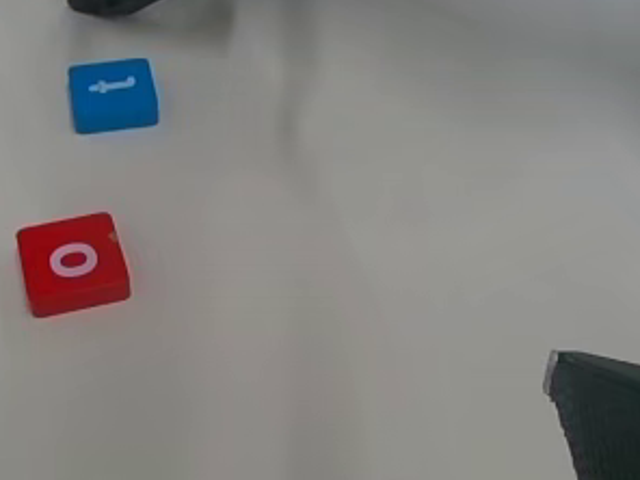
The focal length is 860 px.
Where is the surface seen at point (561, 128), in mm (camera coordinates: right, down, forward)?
(86, -40, 329)

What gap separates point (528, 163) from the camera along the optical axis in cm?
31.4

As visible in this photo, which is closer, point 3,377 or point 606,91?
point 3,377

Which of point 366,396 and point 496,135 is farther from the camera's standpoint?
point 496,135

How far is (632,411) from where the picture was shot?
89 mm

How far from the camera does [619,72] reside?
356 millimetres

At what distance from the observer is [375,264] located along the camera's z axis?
0.903 ft

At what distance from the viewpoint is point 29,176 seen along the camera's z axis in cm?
29.0

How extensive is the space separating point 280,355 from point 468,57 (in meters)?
0.166

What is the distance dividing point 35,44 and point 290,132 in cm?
11.6

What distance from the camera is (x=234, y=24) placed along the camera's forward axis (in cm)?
36.1

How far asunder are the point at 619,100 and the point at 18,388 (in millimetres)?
246

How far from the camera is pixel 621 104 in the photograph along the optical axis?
0.342m

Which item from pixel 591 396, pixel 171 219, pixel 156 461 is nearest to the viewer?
pixel 591 396

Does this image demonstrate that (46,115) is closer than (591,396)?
No

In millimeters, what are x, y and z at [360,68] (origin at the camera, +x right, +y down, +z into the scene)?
(15, -67, 346)

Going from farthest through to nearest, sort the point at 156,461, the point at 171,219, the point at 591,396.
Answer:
the point at 171,219
the point at 156,461
the point at 591,396

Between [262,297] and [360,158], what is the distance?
0.073m

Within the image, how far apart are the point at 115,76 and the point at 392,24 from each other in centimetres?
12.1

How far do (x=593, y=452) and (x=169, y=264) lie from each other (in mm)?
189

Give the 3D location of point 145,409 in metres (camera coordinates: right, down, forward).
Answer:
(-0.048, 0.047, 0.231)

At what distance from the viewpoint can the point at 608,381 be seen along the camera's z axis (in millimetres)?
93

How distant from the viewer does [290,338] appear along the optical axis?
25.3cm
